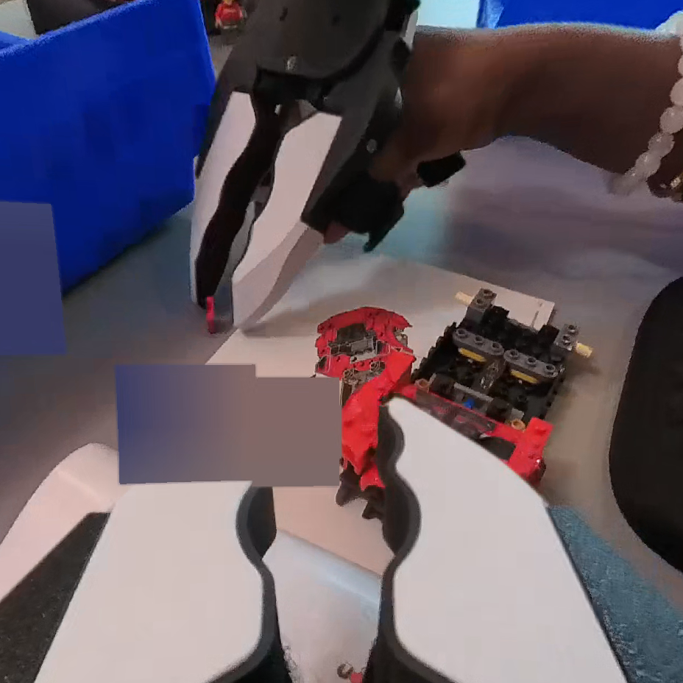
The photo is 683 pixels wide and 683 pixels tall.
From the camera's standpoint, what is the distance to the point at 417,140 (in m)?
0.288

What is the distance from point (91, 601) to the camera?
73mm

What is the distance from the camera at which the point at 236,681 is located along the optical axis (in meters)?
0.062

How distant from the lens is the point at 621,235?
36.5 cm

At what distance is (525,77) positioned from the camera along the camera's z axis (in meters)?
0.285

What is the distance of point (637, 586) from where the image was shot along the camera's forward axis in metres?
0.076

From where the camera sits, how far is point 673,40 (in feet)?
0.930

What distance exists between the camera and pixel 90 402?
0.790 feet

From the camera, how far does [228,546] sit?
8.3cm
